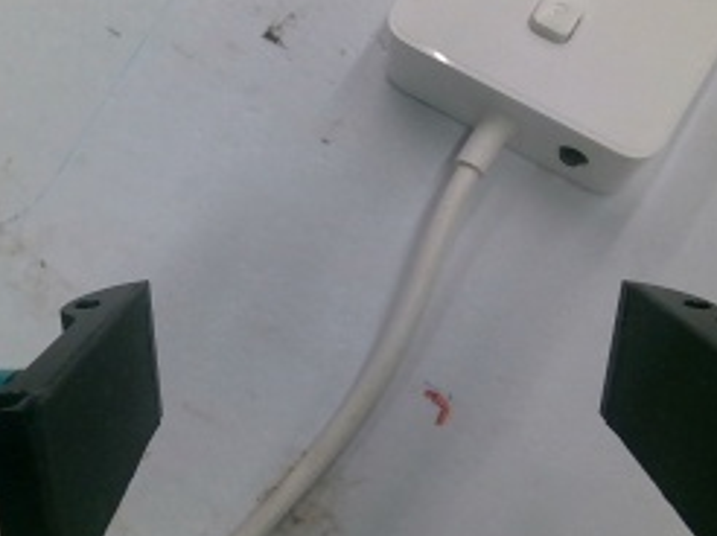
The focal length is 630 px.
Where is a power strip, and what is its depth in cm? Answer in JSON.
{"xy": [578, 48], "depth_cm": 17.4}
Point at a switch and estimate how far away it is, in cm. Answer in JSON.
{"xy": [561, 10], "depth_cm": 17.5}
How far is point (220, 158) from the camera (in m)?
0.212
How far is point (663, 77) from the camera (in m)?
0.170
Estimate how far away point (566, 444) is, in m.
0.187
